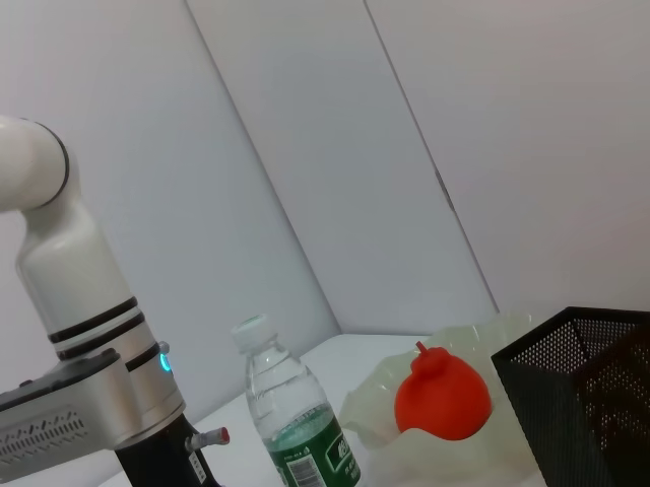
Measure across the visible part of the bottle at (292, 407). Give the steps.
True size ≈ 6.0 cm
Edge pixels: (254, 425), (324, 392)
Size in the image = sqrt((324 - 254)^2 + (425 - 392)^2) = 77 px
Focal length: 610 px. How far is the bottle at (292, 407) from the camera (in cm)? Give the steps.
Depth = focal length * true size / size in the image = 610 * 6.0 / 77 = 47.5 cm
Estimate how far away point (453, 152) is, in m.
0.64
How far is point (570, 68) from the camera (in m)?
0.49
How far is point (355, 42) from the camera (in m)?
0.69
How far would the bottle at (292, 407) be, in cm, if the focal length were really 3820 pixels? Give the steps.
Depth = focal length * true size / size in the image = 3820 * 6.0 / 77 = 297.7 cm
